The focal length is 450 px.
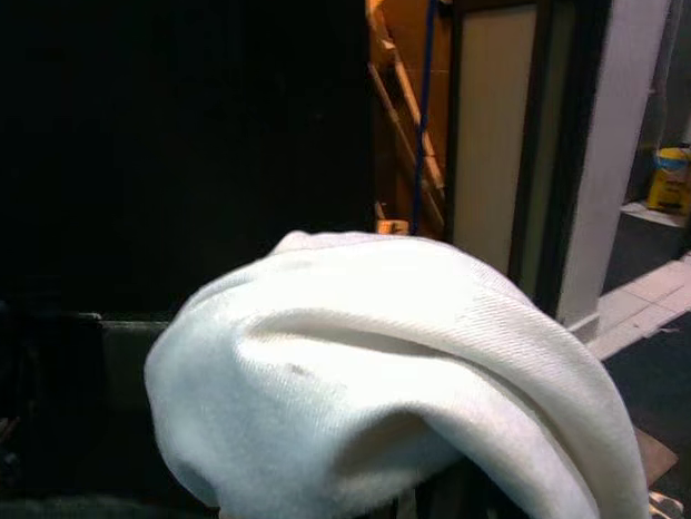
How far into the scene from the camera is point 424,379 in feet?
0.20

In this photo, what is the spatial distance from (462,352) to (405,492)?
0.02 m

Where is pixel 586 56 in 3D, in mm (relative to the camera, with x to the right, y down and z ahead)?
(521, -438, 963)

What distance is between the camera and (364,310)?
6.6cm

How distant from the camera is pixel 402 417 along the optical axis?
62 millimetres

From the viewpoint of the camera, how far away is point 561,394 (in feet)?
0.22

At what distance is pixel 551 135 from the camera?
101.4 cm

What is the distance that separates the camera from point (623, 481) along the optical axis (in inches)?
3.02

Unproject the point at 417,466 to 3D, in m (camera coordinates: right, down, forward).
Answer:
(0.010, 0.029, 0.064)

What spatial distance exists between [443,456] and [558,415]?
0.065 feet

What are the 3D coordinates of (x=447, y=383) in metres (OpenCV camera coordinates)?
(0.014, 0.017, 0.062)

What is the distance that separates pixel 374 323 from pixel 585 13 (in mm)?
1146

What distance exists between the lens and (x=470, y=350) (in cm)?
6.3

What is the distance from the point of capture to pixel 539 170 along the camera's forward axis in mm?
1025

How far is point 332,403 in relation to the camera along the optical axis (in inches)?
2.42
